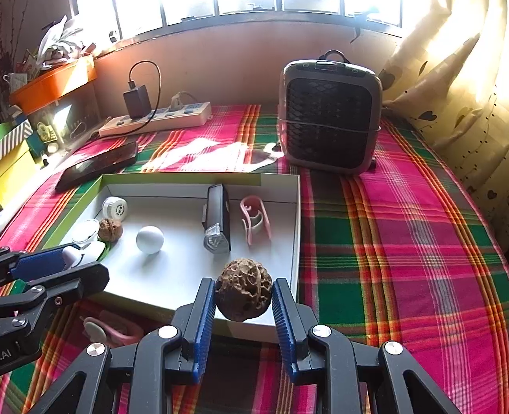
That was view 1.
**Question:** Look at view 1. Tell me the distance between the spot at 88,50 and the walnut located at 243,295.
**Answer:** Straight line: 71.4cm.

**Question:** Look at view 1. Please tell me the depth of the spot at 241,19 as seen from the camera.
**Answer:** It's about 42.0cm away.

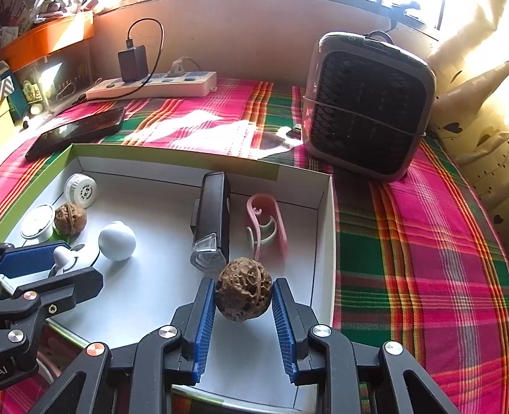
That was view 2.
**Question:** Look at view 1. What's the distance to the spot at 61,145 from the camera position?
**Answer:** Maybe 47.6cm.

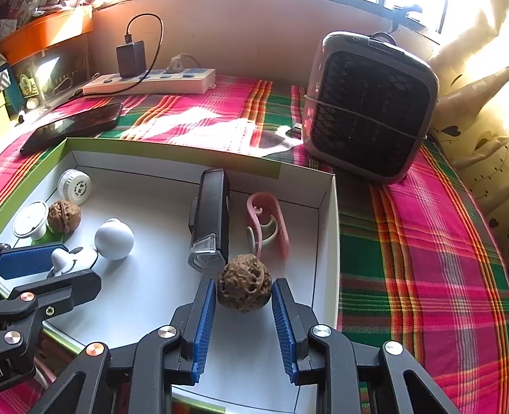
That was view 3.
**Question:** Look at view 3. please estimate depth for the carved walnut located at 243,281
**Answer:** About 11.0cm.

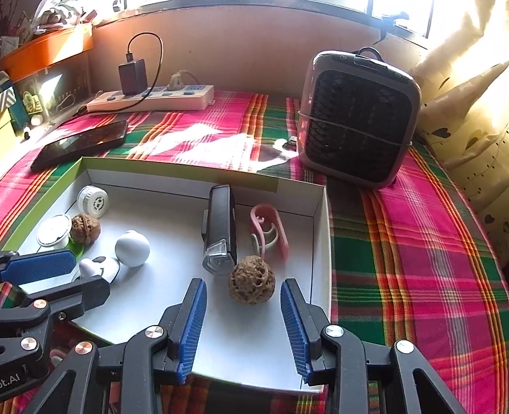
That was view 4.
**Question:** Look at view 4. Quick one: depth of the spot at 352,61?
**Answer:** 17.9cm or so.

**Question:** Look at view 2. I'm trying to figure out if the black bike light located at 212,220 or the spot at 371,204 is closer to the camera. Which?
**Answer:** The closer one is the black bike light located at 212,220.

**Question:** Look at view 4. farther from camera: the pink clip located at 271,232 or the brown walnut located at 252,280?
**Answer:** I think the pink clip.

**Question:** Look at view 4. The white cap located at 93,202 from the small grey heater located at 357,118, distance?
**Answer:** Around 24.9cm.

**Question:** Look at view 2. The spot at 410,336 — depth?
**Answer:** Depth: 12.0cm.

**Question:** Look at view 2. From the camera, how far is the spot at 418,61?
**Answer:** 14.2cm or so.

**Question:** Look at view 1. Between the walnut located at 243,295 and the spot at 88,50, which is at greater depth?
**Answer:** the spot at 88,50

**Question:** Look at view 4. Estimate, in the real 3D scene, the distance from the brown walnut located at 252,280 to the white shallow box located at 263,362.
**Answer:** Around 5.1cm.

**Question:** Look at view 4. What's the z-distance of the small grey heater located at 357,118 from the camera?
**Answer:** About 20.1cm from the camera.

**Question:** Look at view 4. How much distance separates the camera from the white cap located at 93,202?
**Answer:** I'd say 17.7cm.

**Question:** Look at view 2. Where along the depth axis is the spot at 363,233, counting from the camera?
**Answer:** Somewhere near 18.0cm.

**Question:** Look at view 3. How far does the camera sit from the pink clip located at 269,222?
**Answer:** 15.4cm or so.

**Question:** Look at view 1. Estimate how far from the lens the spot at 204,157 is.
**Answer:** I'd estimate 33.8cm.

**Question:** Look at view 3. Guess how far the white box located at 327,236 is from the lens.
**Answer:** About 14.3cm from the camera.

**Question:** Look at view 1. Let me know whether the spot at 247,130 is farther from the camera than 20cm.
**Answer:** Yes.

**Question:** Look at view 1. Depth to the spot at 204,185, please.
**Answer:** Depth: 25.2cm.

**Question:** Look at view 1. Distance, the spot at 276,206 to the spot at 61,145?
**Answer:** Close to 59.9cm.

